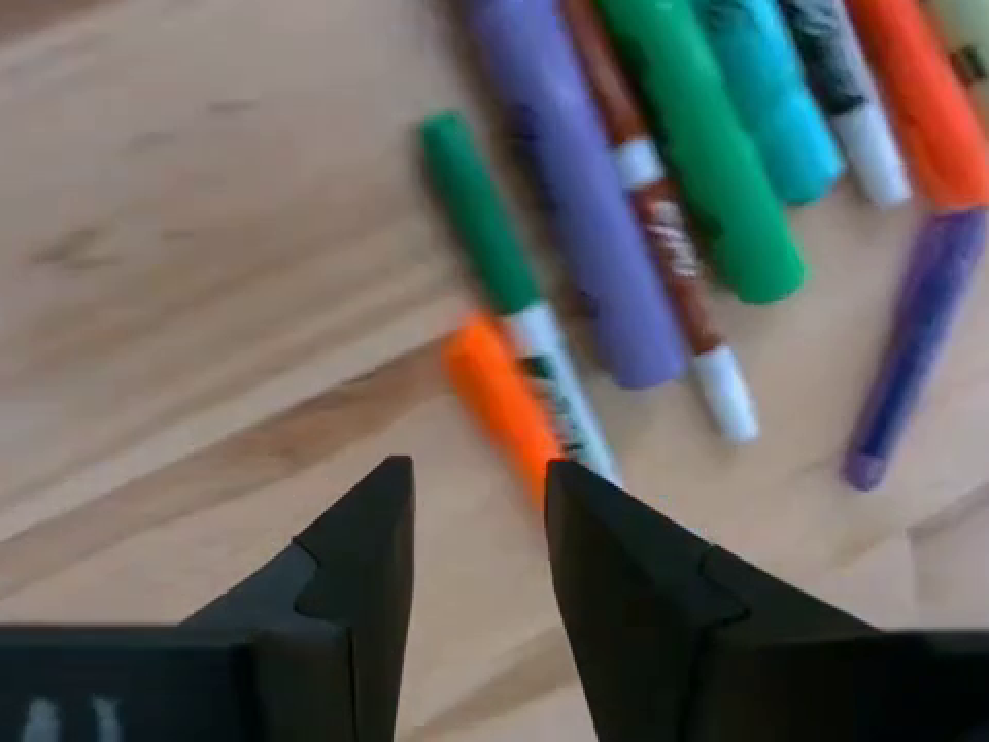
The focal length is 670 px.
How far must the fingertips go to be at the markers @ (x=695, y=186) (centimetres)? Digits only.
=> 10.4
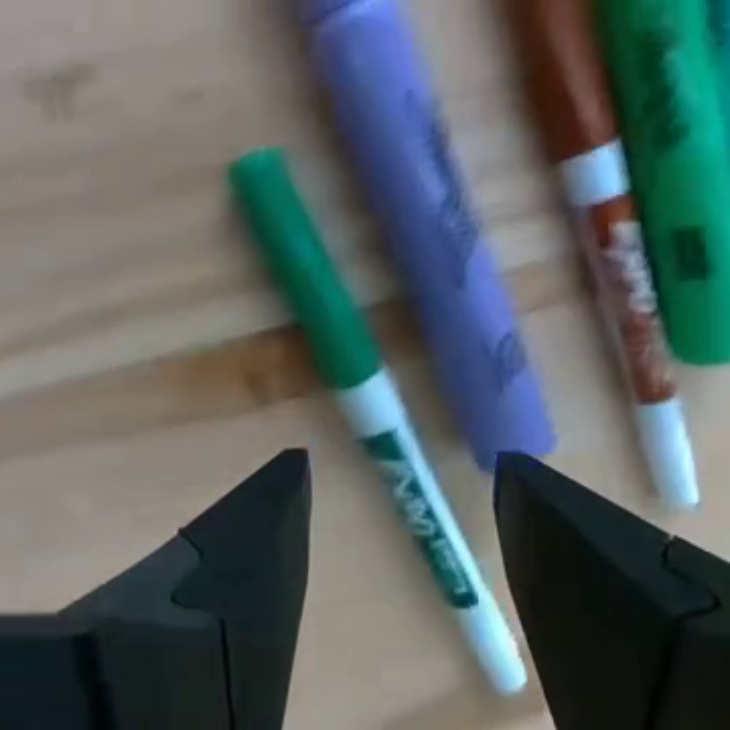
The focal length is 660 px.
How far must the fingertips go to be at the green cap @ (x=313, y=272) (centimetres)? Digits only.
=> 4.5
